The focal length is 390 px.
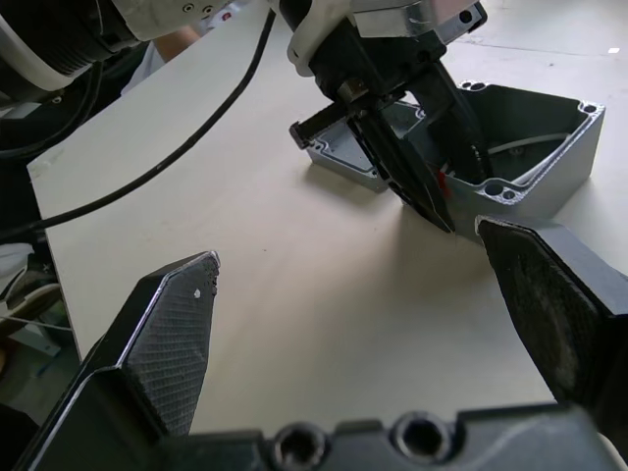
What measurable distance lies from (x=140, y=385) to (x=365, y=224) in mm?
209

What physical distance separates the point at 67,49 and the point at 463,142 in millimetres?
210

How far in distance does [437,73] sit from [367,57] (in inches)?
1.45

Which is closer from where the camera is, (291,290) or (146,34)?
(146,34)

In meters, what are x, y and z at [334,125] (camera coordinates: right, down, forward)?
(0.010, -0.055, 0.195)

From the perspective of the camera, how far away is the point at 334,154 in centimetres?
30.6

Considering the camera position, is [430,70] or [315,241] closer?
[430,70]

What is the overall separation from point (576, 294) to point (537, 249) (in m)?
0.014

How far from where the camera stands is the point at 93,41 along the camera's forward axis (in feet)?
0.631

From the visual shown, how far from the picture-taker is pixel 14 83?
200 mm

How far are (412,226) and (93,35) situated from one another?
206 millimetres

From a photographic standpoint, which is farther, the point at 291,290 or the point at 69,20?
the point at 291,290

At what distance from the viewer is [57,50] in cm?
19.1

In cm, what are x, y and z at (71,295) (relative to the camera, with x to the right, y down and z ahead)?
(-21.1, 5.4, 32.9)

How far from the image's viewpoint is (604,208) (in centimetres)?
19.8

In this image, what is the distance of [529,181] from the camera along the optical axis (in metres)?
0.176

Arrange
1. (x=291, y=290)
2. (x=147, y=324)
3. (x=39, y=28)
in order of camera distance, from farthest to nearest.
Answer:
(x=291, y=290)
(x=39, y=28)
(x=147, y=324)

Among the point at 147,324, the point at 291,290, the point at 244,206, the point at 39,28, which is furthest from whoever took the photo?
the point at 244,206

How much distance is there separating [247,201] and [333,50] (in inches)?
6.55

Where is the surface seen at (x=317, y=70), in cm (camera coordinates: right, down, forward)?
(0.1, -8.2, 19.2)

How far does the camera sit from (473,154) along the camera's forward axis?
20.1 cm

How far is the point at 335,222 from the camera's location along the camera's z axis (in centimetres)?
27.1

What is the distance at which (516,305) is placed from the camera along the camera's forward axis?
8.6 centimetres
